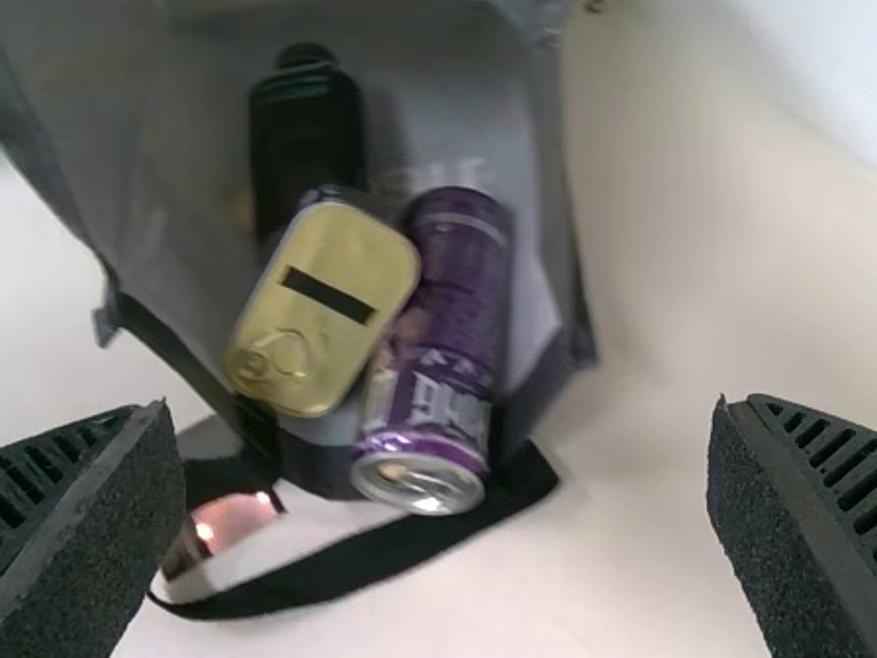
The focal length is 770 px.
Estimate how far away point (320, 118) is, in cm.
40.7
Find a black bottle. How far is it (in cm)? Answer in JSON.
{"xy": [306, 138], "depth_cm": 40.0}
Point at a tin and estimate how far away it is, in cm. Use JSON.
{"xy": [325, 302], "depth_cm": 33.5}
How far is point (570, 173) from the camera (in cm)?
45.9
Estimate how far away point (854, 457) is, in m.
0.094
